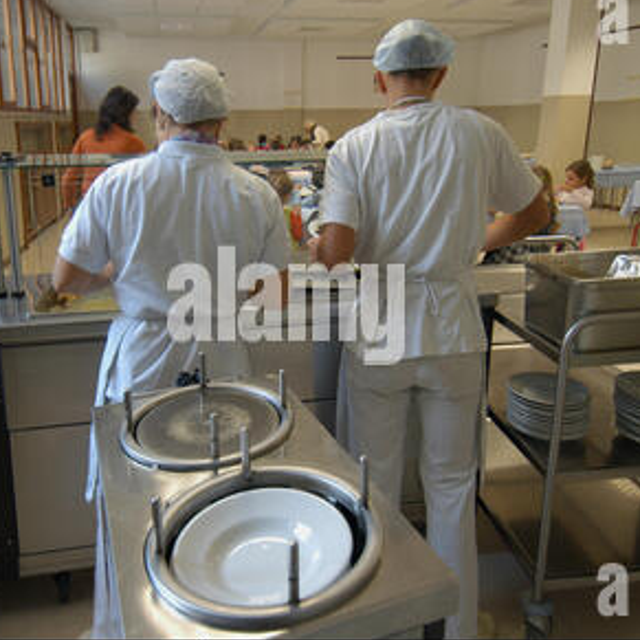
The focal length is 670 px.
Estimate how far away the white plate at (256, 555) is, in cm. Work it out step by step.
Edges: (170, 552), (353, 551)
Physical size ~ 20.0 cm
Size in the image = sqrt((353 - 170)**2 + (552 - 551)**2) = 183 px
Distance from the camera = focal length * physical size / size in the image = 670 * 20.0 / 183 = 73.2 cm
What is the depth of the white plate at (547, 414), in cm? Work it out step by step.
Edges: (506, 413), (589, 416)
Physical size ~ 22.4 cm
Size in the image = sqrt((589 - 506)**2 + (416 - 413)**2) = 83 px
Distance from the camera = focal length * physical size / size in the image = 670 * 22.4 / 83 = 180.8 cm
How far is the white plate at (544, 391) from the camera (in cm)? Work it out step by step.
Edges: (506, 385), (589, 395)
Physical size ~ 23.2 cm
Size in the image = sqrt((589 - 506)**2 + (395 - 385)**2) = 84 px
Distance from the camera = focal length * physical size / size in the image = 670 * 23.2 / 84 = 185.0 cm
